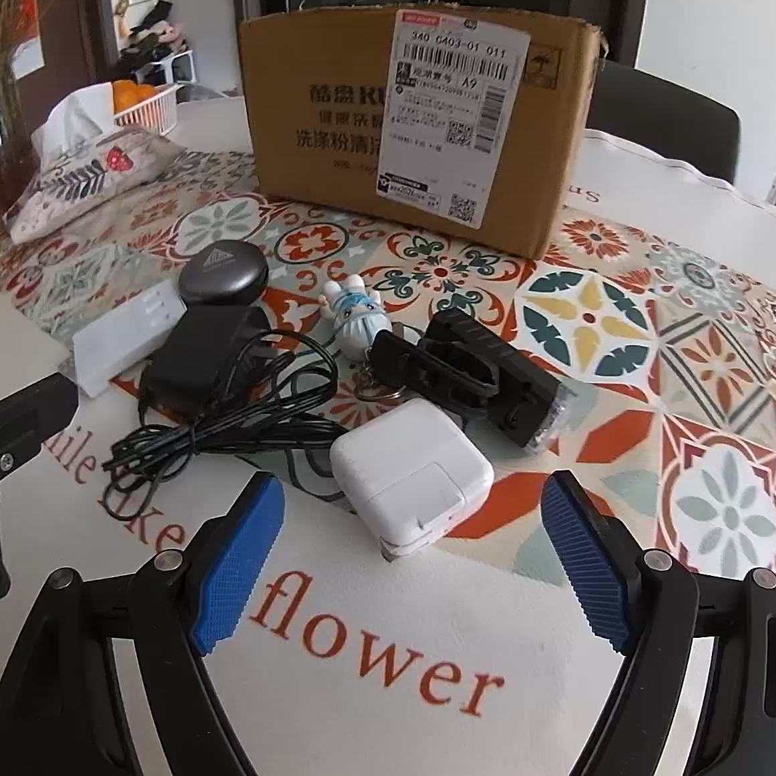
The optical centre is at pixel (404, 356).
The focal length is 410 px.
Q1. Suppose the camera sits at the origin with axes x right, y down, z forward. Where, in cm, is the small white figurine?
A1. (-2.5, -2.6, 18.4)

